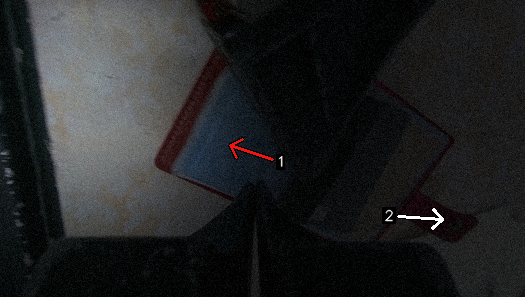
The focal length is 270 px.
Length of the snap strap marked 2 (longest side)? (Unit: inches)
Approximately 1.6 inches.
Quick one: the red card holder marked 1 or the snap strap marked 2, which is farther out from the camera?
The snap strap is further.
